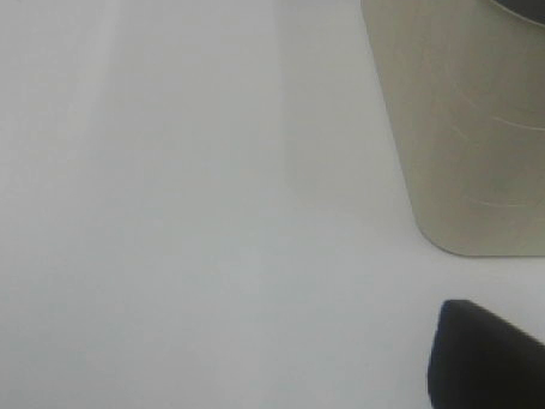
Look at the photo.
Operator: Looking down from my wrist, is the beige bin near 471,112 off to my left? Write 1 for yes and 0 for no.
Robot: 0
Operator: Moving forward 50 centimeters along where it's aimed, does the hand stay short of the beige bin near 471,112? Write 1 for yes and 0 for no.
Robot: 0
